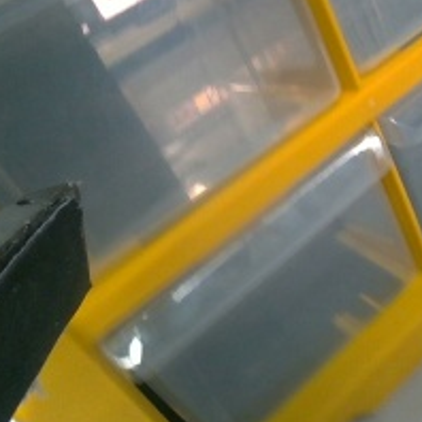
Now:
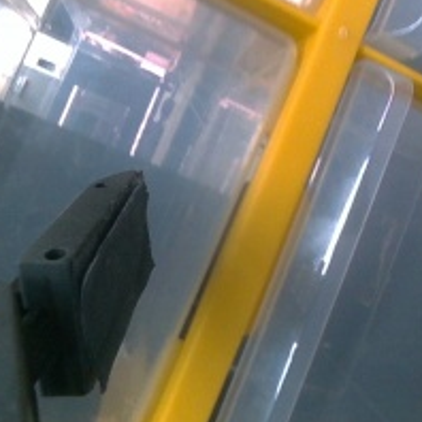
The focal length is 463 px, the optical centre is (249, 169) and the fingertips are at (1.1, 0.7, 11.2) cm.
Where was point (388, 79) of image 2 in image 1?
[374, 156]
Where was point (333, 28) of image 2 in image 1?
[367, 97]
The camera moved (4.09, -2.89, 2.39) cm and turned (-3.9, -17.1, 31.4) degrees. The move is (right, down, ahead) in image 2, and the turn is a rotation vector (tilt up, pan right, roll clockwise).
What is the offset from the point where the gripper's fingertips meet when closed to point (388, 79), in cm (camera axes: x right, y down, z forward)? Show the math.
Match in image 1: (374, 156)
Lens distortion: small
Corrected for the turn = (374, 156) rotated by (3.9, 17.1, -31.4) degrees = (495, 9)
Parallax in x = 495 - 388 = 107 px
Pixels from centre = 495 - 249 = 246 px
Depth = (focal length * move right - pixels from centre * move ahead) / parallax = (463 * 4.09 - 246 * 2.39) / 107 = (1893.67 - 587.94) / 107 = 1305.73 / 107 = 12.2 cm
Right of the camera = (x - centre x) * depth / focal length = (388 - 249) * 12.2 / 463 = 3.7 cm
Down from the camera = (y - centre y) * depth / focal length = (79 - 169) * 12.2 / 463 = -2.4 cm
Offset = (right, down, depth) - fingertips = (3.7, -2.4, 12.2) - (1.1, 0.7, 11.2) = (2.6, -3.1, 1.0) cm
If I closed now, would that point be between the fingertips? no
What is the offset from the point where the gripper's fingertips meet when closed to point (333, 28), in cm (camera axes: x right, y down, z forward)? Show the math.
Match in image 1: (367, 97)
Lens distortion: small
Corrected for the turn = (367, 97) rotated by (3.9, 17.1, -31.4) degrees = (452, -43)
Parallax in x = 452 - 333 = 119 px
Pixels from centre = 452 - 249 = 203 px
Depth = (focal length * move right - pixels from centre * move ahead) / parallax = (463 * 4.09 - 203 * 2.39) / 119 = (1893.67 - 485.17) / 119 = 1408.5 / 119 = 11.8 cm
Right of the camera = (x - centre x) * depth / focal length = (333 - 249) * 11.8 / 463 = 2.1 cm
Down from the camera = (y - centre y) * depth / focal length = (28 - 169) * 11.8 / 463 = -3.6 cm
Offset = (right, down, depth) - fingertips = (2.1, -3.6, 11.8) - (1.1, 0.7, 11.2) = (1.0, -4.3, 0.6) cm
If I closed now, would that point be between the fingertips? no
